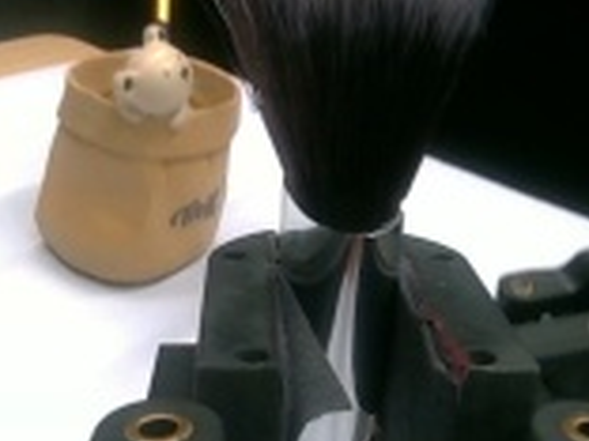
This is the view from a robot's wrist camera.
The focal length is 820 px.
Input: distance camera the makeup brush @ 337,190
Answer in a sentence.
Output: Relative to the camera, the makeup brush @ 337,190 sits at a depth of 8.7 centimeters.
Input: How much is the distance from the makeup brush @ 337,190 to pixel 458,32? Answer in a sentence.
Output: Going straight from the makeup brush @ 337,190 to pixel 458,32 covers 2.0 centimeters.
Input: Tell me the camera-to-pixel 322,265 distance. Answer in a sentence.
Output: The distance between the lens and pixel 322,265 is 9.2 centimeters.
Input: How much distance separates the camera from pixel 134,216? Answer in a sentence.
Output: The range from the camera to pixel 134,216 is 32.4 centimeters.
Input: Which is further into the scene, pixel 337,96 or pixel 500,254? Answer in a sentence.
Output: Given pixel 337,96 and pixel 500,254, the farther one from the lens is pixel 500,254.
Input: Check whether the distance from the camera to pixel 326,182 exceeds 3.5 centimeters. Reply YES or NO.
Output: YES
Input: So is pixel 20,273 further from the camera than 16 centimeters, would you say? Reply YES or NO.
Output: YES
